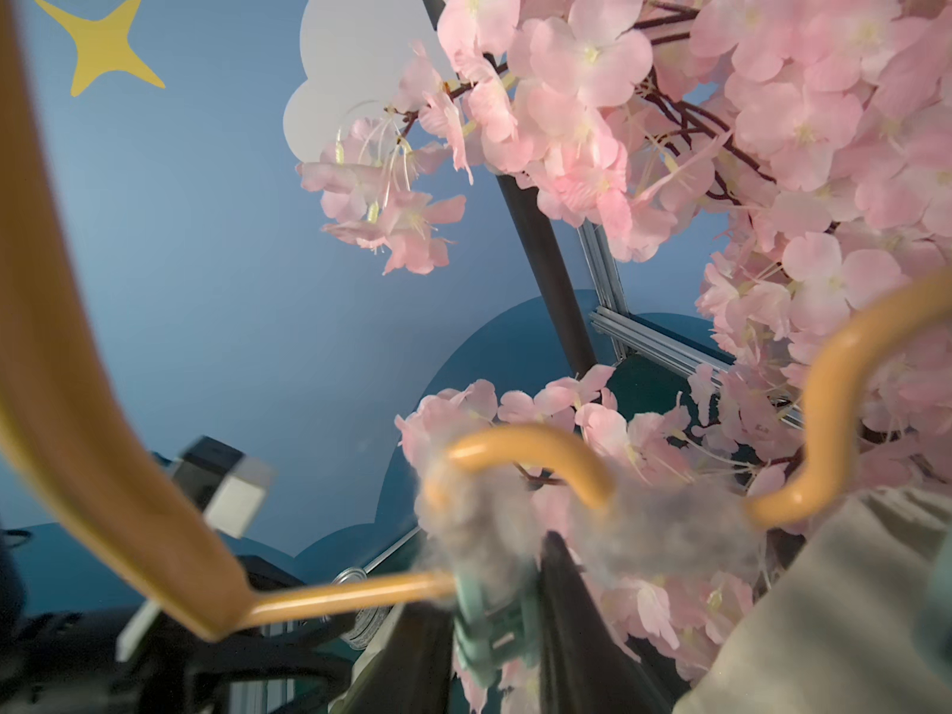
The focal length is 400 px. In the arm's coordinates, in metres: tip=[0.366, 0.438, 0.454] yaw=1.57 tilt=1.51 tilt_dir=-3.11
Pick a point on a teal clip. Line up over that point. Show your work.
Teal clip: pixel (492, 631)
Going straight down, the gripper lands at: (491, 563)
Offset right in the image ≈ 0.003 m
Offset up in the image ≈ -0.018 m
Image right, in the arm's axes = (cos(yaw), sin(yaw)) = (cos(1.57), sin(1.57)) = (0.001, 1.000)
Image up, in the arm's axes = (-sin(yaw), cos(yaw)) = (-1.000, 0.001)
Move = offset right · image right + offset up · image up = 0.003 · (0.001, 1.000) + (-0.018) · (-1.000, 0.001) = (0.018, 0.003) m
Goal = tip + move = (0.366, 0.438) + (0.018, 0.003) = (0.384, 0.441) m
Distance to move = √(0.018² + 0.003²) = 0.018 m
Already lined up (within 0.02 m)? 0.018 < 0.02, so yes
